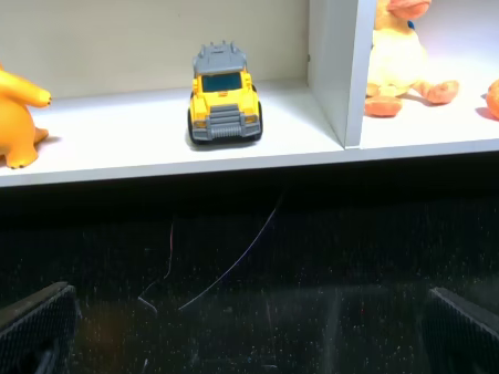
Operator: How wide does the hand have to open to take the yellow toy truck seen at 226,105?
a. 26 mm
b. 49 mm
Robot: b
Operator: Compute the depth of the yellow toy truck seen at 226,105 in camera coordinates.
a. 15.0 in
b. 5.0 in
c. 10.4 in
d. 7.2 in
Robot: c
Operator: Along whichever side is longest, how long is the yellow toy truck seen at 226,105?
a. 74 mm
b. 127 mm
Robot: a
